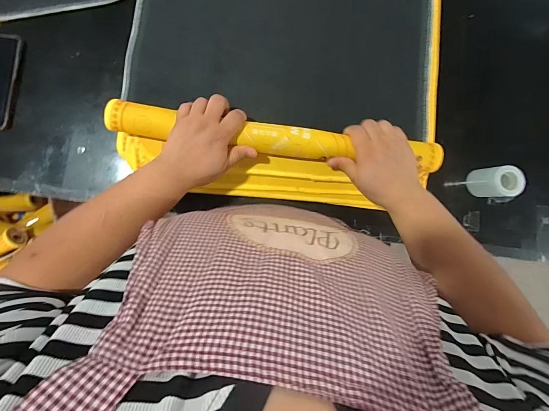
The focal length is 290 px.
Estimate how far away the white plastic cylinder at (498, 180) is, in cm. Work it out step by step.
Endpoints: (465, 187), (526, 178)
True span ≈ 10.8 cm
Span in the image = √((526 - 465)² + (187 - 178)²) = 62 px
Distance = focal length · true span / span in the image = 290 · 10.8 / 62 = 50.5 cm
